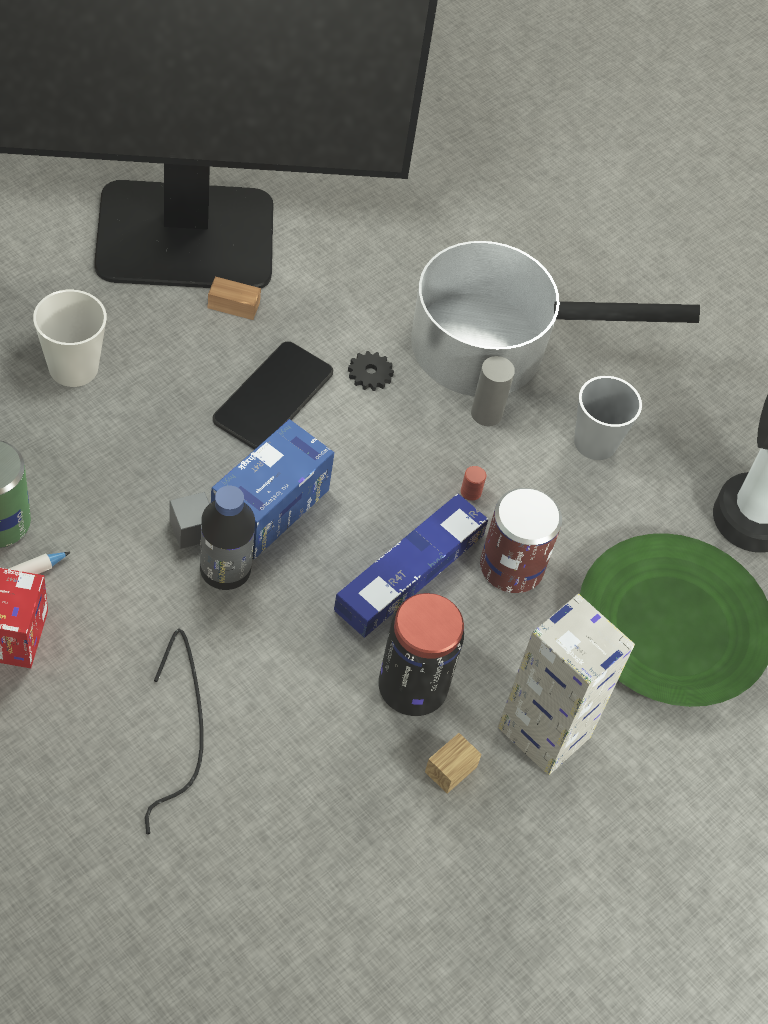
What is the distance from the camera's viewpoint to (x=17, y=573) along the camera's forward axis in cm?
174.9

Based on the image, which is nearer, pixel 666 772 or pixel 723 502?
pixel 666 772

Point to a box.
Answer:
(564, 683)

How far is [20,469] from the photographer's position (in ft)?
5.841

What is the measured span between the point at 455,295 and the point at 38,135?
0.545m

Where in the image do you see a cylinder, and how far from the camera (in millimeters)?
(473, 483), 1926 millimeters

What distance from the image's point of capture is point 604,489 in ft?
6.514

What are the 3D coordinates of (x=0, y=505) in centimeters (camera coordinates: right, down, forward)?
(-40.6, -0.7, 178.1)

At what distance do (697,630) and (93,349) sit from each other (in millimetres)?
758

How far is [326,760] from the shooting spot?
1.752 metres

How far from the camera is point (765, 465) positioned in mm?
1868

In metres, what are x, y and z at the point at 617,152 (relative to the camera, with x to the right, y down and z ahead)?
(0.320, -0.493, 2.306)

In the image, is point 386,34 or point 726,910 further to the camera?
point 386,34

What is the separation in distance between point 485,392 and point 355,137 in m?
0.341

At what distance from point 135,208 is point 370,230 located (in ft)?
0.990

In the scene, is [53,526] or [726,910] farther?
[53,526]

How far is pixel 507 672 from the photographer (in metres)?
1.834

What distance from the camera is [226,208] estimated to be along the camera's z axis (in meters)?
2.155

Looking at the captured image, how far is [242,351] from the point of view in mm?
2041
